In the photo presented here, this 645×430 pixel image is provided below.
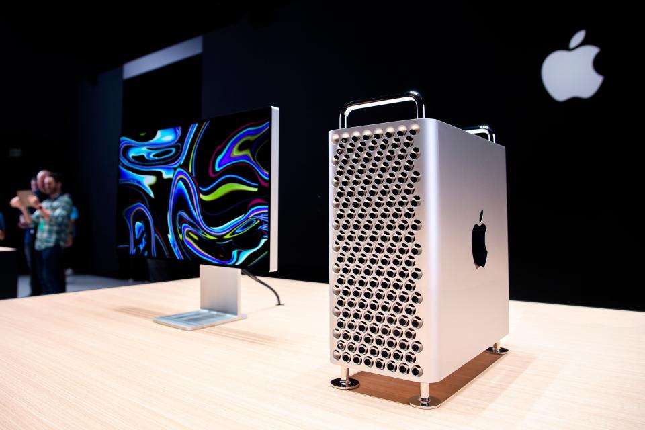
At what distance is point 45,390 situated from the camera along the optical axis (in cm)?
66

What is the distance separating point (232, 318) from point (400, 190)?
69 cm

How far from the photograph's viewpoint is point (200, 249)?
3.62 feet

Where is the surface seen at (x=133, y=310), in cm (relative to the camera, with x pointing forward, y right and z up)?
(123, -53, -27)

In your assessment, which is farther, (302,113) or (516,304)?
(302,113)

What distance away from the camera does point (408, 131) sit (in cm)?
57

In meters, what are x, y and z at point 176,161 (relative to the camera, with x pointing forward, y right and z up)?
(1.17, -0.39, 0.14)

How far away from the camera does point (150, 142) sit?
1253mm

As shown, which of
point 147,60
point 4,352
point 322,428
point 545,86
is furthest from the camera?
point 147,60

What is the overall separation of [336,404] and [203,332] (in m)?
0.49

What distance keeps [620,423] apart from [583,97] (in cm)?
216

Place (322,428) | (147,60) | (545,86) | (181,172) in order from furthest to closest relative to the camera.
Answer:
(147,60) → (545,86) → (181,172) → (322,428)

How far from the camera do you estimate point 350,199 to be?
0.62m

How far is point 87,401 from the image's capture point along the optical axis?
2.03ft

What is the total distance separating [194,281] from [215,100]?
8.31 ft

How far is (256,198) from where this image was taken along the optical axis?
1.00 meters

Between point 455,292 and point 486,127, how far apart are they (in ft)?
1.33

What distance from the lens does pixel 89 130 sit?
20.2ft

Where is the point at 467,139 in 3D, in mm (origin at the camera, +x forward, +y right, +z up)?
(660, 216, 113)

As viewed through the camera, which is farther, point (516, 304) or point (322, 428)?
point (516, 304)

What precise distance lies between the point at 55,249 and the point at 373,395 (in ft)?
12.6

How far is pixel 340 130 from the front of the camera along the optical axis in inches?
24.7

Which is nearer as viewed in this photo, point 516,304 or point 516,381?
point 516,381
